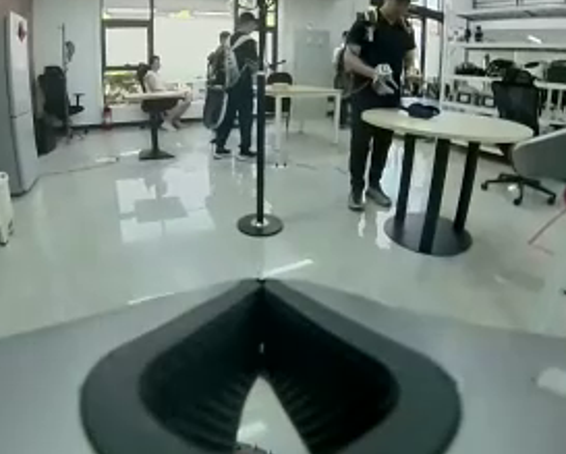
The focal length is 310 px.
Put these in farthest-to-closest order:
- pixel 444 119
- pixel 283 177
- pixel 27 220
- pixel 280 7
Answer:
pixel 280 7, pixel 283 177, pixel 27 220, pixel 444 119

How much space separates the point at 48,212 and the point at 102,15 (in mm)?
3704

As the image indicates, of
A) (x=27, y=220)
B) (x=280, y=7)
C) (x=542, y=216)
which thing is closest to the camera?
(x=27, y=220)

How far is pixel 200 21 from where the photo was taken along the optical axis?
422.2cm

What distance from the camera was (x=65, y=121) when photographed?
3.813 m

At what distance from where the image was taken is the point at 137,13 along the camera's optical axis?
382.7 centimetres

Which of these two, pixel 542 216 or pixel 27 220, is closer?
pixel 27 220

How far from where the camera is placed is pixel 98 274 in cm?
146.7

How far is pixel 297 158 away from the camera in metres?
3.433

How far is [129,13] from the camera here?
3.778m

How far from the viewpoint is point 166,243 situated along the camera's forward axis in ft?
5.862

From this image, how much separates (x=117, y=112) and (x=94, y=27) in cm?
144.5

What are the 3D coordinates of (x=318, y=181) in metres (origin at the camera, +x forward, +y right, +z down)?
(2.813, 0.318, -0.400)

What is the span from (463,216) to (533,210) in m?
0.924

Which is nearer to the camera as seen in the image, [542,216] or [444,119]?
[444,119]

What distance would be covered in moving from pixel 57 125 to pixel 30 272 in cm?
362.7

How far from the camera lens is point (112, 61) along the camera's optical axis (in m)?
4.055

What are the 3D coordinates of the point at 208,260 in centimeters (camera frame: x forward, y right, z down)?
(167.0, -38.8, 18.2)

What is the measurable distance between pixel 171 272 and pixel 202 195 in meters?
1.002

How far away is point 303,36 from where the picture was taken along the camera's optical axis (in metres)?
4.768

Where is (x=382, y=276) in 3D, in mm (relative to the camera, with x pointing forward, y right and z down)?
(1596, 492, 258)

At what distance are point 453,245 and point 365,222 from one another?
0.570m

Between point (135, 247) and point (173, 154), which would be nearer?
point (135, 247)
